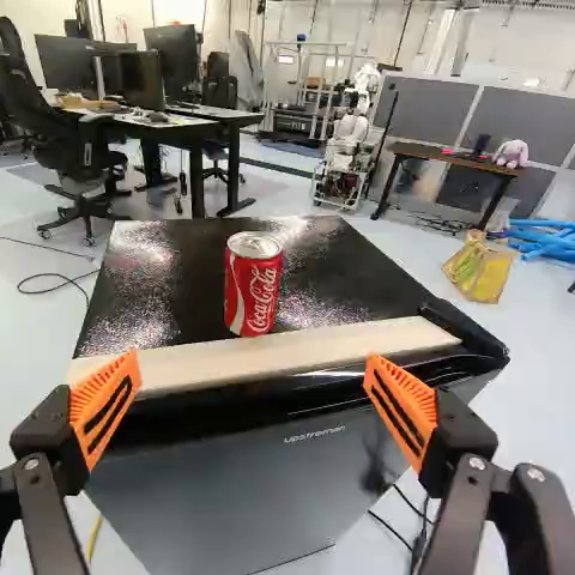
Give the true size of the red can along its longest axis.
A) 11.2 centimeters
B) 6.3 centimeters
C) 3.6 centimeters
Answer:
A
In the real world, how wide is the red can?
A) 11.0 centimeters
B) 5.7 centimeters
C) 3.0 centimeters
Answer:
B
How far does the camera sit from the red can?
A) 17.6 centimeters
B) 28.0 centimeters
C) 71.1 centimeters
D) 44.6 centimeters
Answer:
B
